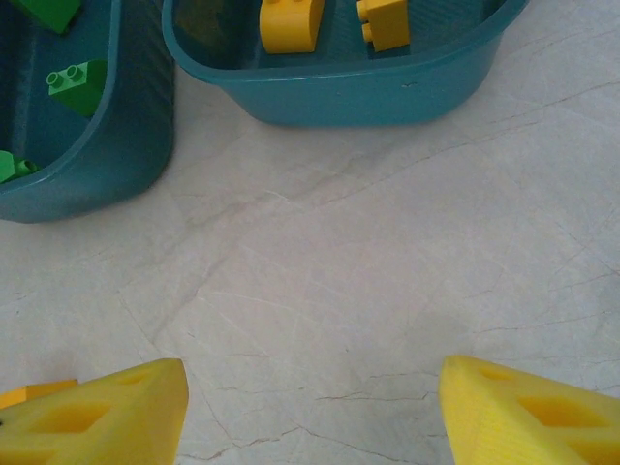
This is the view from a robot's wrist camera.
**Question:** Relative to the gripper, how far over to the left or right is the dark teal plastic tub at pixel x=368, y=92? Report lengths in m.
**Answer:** 0.025 metres to the right, approximately.

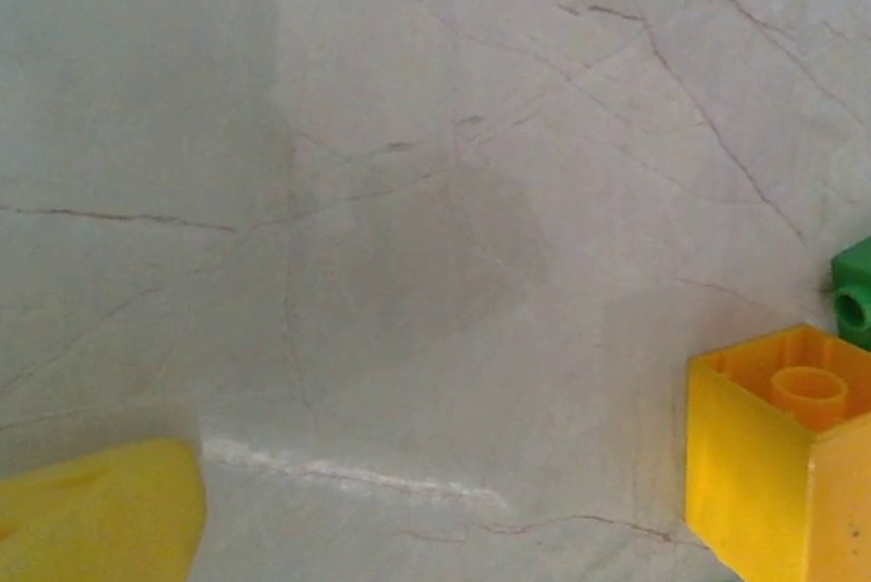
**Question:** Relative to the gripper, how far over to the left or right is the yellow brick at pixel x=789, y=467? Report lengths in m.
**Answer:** 0.042 metres to the right, approximately.

